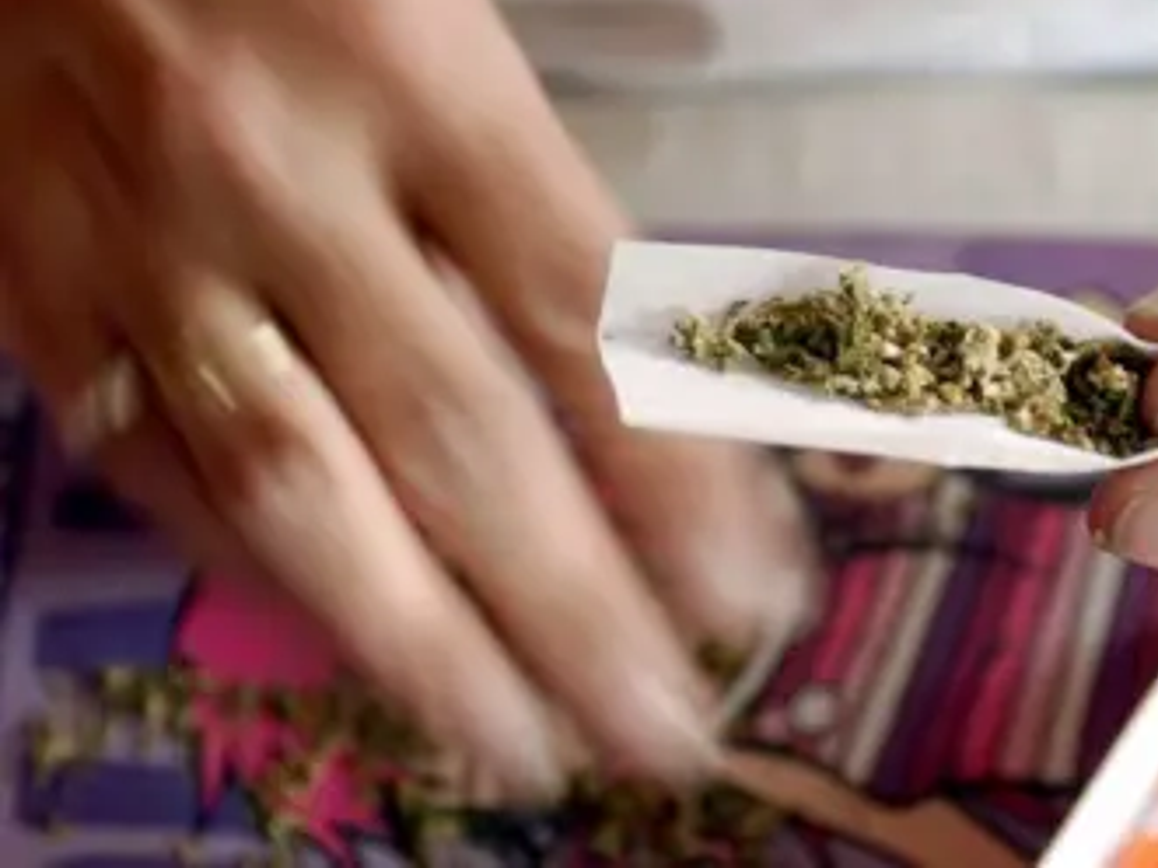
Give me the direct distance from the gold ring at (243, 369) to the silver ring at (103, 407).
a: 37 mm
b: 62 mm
a
